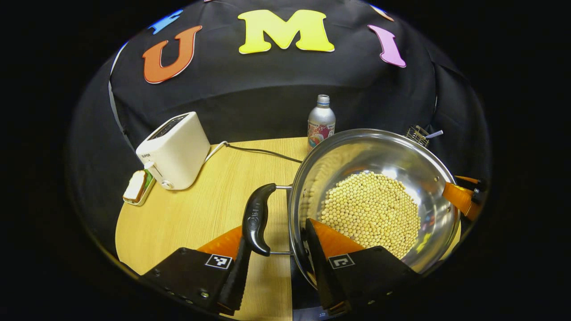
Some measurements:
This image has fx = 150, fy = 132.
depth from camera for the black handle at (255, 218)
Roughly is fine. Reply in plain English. 11 cm or so.
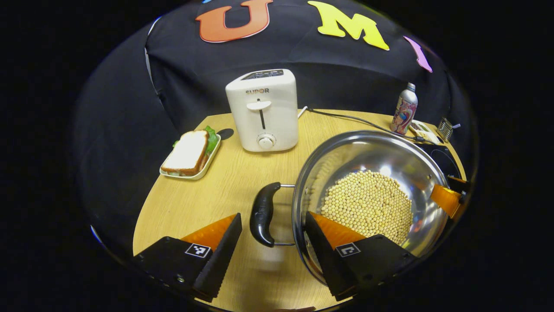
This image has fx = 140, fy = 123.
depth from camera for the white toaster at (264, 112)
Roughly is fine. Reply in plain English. 21 cm or so.
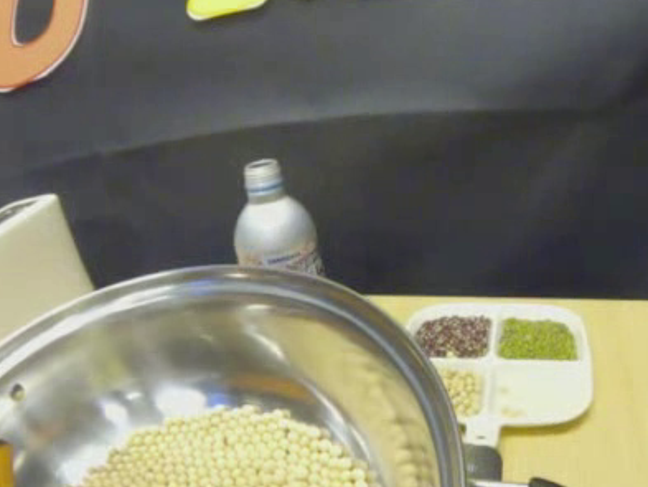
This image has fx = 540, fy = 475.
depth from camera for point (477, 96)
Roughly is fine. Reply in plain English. 55 cm or so.
